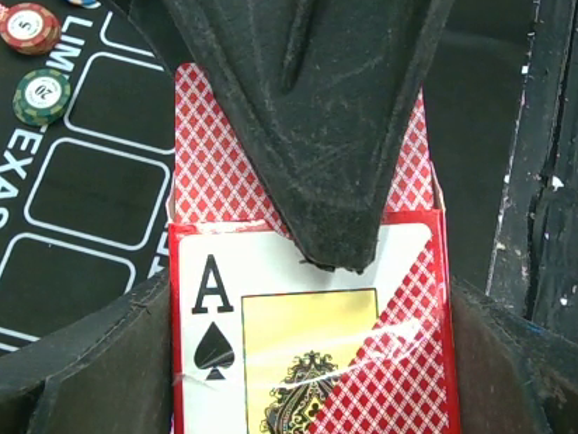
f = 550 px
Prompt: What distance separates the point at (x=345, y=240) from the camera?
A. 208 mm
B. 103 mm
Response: B. 103 mm

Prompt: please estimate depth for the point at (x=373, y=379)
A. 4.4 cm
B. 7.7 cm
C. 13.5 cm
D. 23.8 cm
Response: B. 7.7 cm

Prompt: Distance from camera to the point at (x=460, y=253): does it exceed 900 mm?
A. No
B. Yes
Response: A. No

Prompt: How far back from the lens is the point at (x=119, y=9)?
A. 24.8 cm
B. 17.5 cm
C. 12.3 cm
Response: B. 17.5 cm

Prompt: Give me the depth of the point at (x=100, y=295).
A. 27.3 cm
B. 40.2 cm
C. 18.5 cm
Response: B. 40.2 cm

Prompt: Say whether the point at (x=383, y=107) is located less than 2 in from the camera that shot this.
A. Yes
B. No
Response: B. No

